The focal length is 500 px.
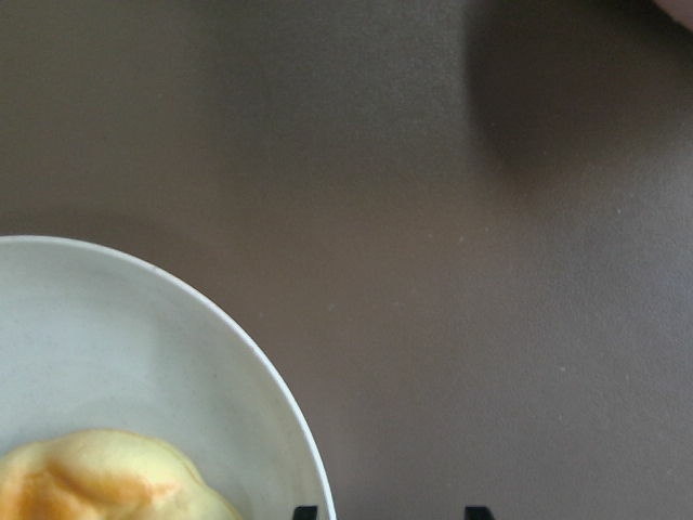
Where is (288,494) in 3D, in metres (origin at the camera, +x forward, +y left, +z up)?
(0.166, 0.020, -0.078)

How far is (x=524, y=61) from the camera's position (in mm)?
179

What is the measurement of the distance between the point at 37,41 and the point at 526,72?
0.603ft

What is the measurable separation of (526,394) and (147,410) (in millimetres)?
133

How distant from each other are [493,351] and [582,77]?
4.02 inches

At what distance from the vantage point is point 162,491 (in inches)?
6.22

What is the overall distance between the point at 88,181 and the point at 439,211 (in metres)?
0.130

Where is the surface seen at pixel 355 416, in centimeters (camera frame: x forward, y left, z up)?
(17.5, -0.3, -5.5)

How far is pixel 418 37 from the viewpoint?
0.597 feet

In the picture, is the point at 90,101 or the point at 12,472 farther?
the point at 90,101

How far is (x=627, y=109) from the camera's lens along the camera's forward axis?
176 mm

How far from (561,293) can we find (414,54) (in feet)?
0.327

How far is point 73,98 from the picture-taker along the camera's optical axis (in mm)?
188

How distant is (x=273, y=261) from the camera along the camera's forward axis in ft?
0.591

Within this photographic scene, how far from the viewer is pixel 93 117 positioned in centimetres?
18.7

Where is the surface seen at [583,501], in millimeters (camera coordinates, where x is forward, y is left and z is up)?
(169, -79, -82)

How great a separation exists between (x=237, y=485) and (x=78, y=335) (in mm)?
78

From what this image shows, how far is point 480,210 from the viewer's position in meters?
0.177

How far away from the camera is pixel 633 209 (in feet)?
0.570
